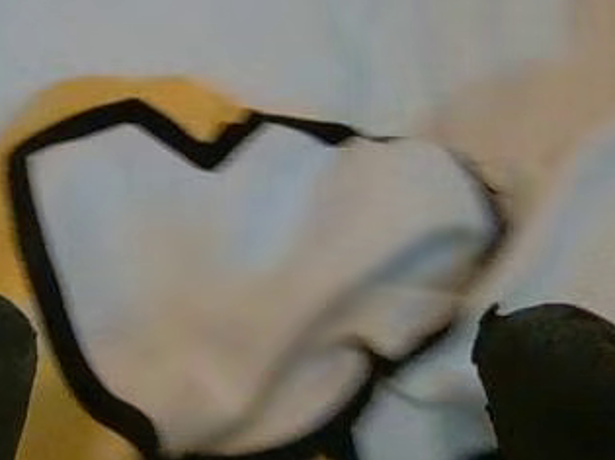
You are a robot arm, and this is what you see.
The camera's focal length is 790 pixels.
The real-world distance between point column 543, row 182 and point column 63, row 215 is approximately 3.8 inches.
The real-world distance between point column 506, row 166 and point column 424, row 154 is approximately 0.8 inches.
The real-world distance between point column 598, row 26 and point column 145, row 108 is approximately 4.5 inches.
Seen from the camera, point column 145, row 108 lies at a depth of 6.7 inches.
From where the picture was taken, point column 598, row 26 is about 8.1 inches away.
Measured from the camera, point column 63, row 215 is 5.9 inches away.
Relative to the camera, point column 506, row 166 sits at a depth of 7.2 inches.
